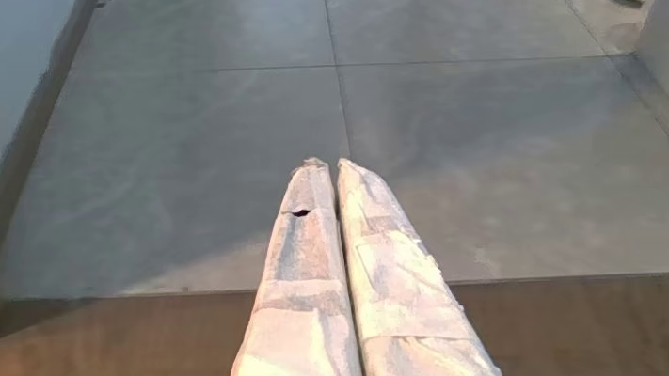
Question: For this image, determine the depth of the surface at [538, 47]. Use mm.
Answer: 1468 mm

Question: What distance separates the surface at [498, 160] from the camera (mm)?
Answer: 1164 mm

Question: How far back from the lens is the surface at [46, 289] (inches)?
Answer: 35.3 in

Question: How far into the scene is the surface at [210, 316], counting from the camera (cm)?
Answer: 87.8 cm

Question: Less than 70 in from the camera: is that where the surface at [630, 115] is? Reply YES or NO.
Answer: YES

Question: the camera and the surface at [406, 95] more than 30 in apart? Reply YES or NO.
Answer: YES

